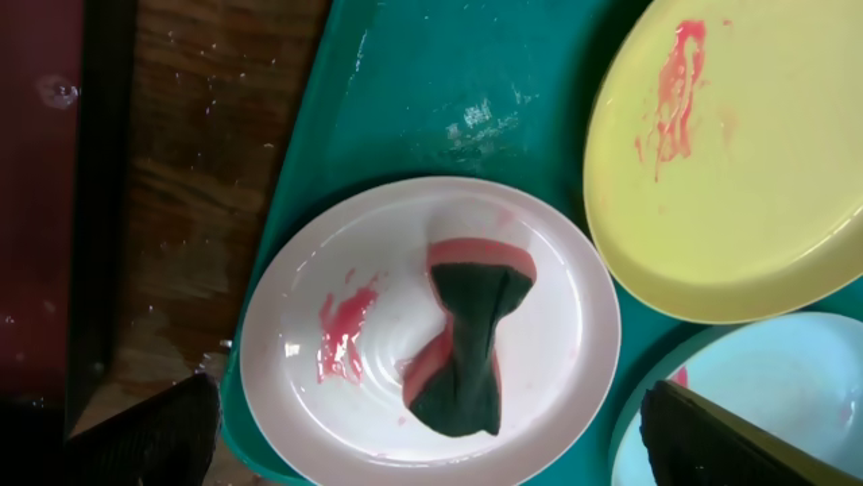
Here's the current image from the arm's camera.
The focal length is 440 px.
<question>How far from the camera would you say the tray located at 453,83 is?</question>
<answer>195 millimetres</answer>
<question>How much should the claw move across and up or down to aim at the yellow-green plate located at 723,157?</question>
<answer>right by 144 millimetres / up by 17 millimetres</answer>
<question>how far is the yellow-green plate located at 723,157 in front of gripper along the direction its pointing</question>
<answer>141 millimetres</answer>
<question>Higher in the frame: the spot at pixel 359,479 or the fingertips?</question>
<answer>the fingertips</answer>
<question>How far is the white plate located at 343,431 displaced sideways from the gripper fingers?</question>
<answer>left by 49 millimetres</answer>
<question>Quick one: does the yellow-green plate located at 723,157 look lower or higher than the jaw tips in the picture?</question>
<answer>higher</answer>
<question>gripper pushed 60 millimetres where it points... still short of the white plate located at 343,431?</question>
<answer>yes</answer>
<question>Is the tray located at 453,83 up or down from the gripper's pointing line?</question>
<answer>up</answer>
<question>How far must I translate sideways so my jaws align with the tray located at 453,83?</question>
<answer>right by 10 millimetres</answer>
